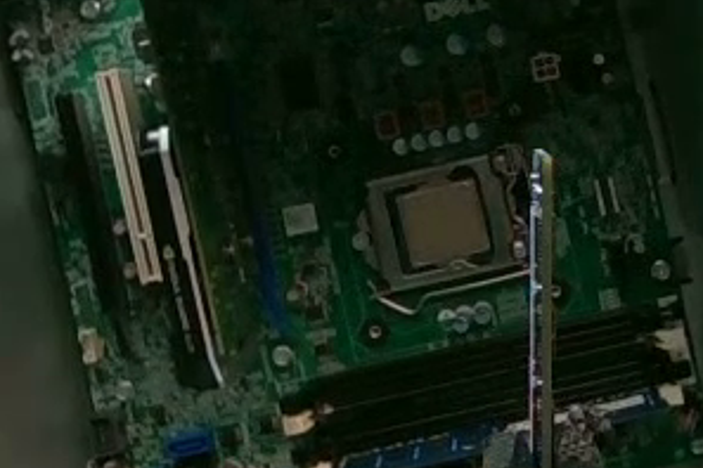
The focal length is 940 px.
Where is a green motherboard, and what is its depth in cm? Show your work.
Pixel: (308, 223)
Endpoints: (72, 293), (659, 177)
Span in pixels = √((659 - 72)² + (293 - 177)²) = 598 px
Real span ≈ 24.3 cm
Depth = focal length × real span / span in pixels = 940 × 24.3 / 598 = 38.2 cm
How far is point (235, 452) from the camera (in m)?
0.38
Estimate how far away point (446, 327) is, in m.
0.38
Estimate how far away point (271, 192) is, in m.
0.38
